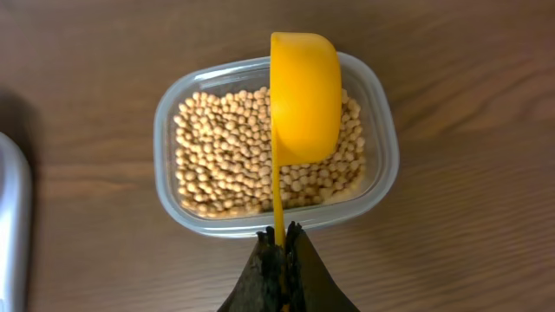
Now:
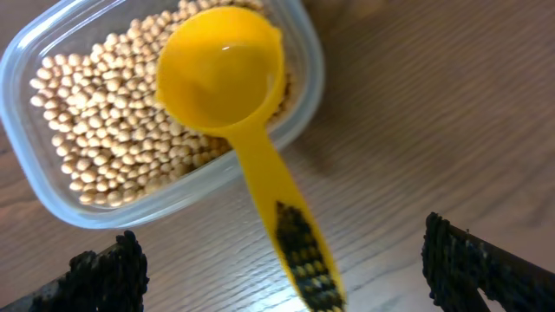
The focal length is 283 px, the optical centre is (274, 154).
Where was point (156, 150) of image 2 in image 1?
[244, 184]
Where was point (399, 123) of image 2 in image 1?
[428, 228]
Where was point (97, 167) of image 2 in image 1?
[199, 182]
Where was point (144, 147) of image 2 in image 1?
[236, 179]
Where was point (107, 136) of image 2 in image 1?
[213, 161]
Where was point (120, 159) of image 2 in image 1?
[217, 181]
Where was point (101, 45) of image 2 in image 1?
[233, 95]
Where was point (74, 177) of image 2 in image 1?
[182, 183]
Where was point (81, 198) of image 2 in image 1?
[183, 202]
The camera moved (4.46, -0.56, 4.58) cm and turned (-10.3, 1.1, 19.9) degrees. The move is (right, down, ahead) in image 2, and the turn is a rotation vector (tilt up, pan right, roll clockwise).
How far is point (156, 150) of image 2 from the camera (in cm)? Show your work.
Match in image 1: (244, 184)
Lens distortion: small
With the camera's turn undone = (244, 184) rotated by (10.3, -1.1, -19.9) degrees = (242, 143)
Disparity in x = 242 - 156 = 86 px
Pixels from centre = 242 - 274 = -32 px
Depth = (focal length · move right - pixels from centre · move ahead) / disparity = (283 · 4.46 - (-32) · 4.58) / 86 = (1262.18 - (-146.56)) / 86 = 1408.74 / 86 = 16.4 cm
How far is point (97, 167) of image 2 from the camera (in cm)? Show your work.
Match in image 1: (199, 182)
Lens distortion: small
With the camera's turn undone = (199, 182) rotated by (10.3, -1.1, -19.9) degrees = (199, 157)
Disparity in x = 199 - 97 = 102 px
Pixels from centre = 199 - 274 = -75 px
Depth = (focal length · move right - pixels from centre · move ahead) / disparity = (283 · 4.46 - (-75) · 4.58) / 102 = (1262.18 - (-343.5)) / 102 = 1605.68 / 102 = 15.7 cm
